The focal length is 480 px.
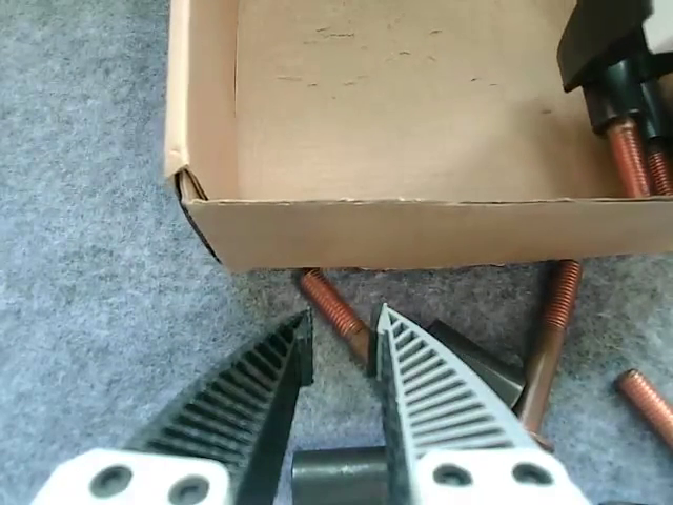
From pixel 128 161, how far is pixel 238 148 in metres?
0.042

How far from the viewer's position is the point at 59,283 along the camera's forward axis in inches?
6.45

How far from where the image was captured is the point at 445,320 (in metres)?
0.164

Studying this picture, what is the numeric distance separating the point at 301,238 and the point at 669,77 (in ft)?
0.494

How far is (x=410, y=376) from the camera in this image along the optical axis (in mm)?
99

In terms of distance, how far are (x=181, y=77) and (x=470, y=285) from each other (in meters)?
0.115

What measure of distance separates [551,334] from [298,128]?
0.114 metres

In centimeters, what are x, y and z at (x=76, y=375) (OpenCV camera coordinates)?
(-8.1, 4.1, 15.3)

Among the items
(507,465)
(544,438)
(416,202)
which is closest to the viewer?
(507,465)

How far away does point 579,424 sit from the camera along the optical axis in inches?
6.23

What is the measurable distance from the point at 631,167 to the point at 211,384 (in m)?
0.152

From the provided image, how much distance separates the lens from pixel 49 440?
147 millimetres

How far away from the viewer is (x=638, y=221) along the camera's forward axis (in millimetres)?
131

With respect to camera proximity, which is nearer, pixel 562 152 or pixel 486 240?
pixel 486 240

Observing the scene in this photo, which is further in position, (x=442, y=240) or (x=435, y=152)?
(x=435, y=152)

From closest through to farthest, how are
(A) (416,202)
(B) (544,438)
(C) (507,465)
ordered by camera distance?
(C) (507,465)
(A) (416,202)
(B) (544,438)

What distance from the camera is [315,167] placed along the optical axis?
175 mm

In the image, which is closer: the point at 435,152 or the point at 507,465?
the point at 507,465

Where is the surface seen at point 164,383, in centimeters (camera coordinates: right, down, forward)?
(-5.3, 4.4, 15.4)

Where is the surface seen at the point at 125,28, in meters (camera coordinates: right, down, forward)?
(-0.085, -0.091, 0.200)

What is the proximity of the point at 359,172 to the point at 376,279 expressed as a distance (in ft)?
0.132

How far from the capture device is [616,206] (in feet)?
0.394

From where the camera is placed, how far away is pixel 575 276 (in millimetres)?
163
